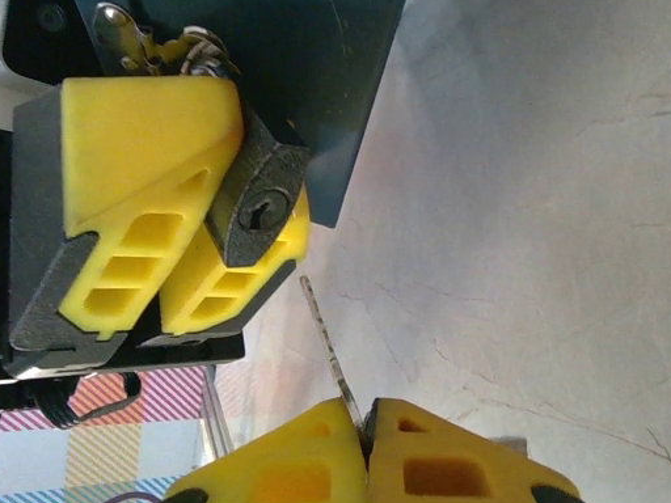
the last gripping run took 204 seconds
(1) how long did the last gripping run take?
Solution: it took 204 seconds.
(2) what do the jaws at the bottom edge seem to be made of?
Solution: plastic
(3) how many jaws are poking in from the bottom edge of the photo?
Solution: two jaws
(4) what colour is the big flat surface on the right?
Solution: it's a pale grey.
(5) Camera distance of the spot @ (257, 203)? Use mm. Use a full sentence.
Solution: The spot @ (257, 203) sits 104 mm from the camera.
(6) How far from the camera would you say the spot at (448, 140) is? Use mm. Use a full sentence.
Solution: From the lens, the spot at (448, 140) is about 204 mm away.
